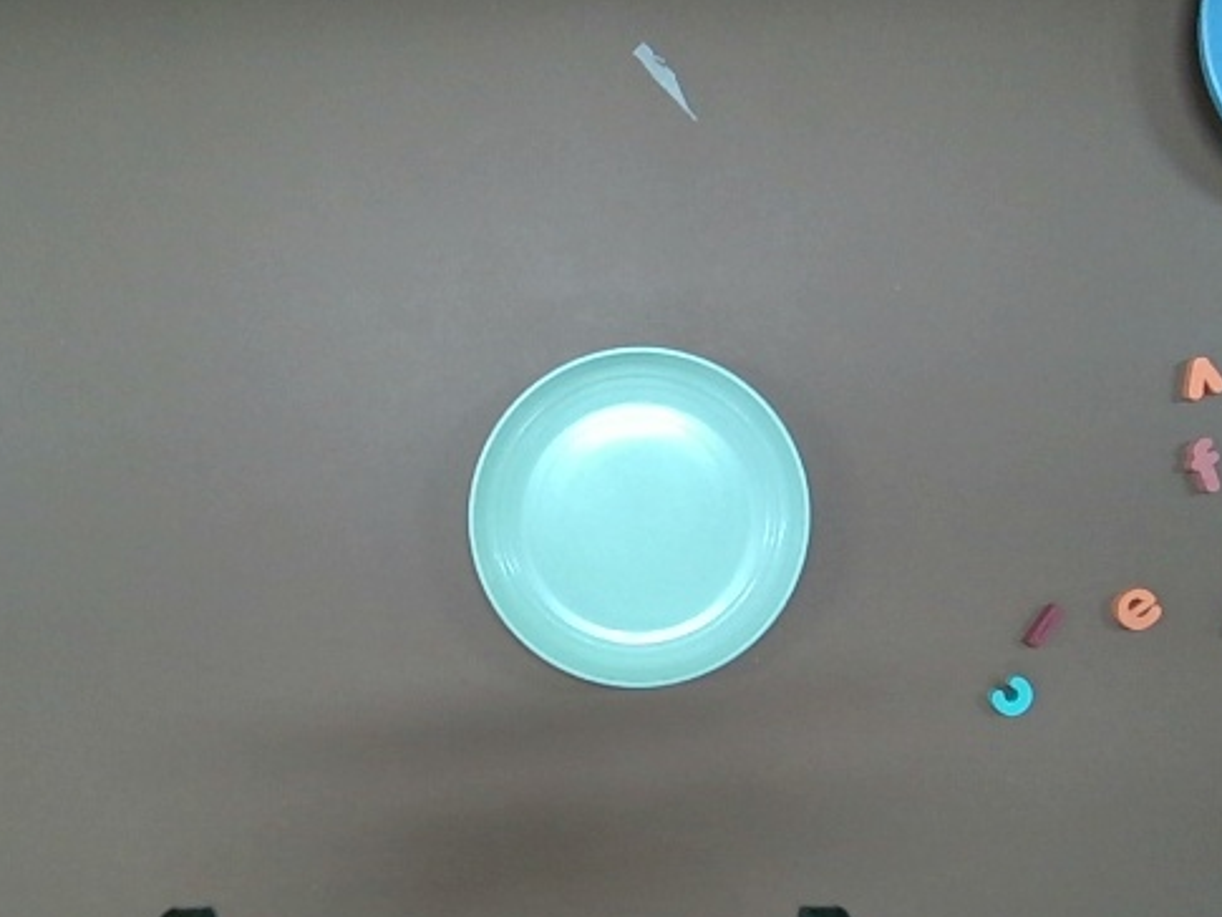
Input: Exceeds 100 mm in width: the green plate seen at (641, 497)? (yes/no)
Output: yes
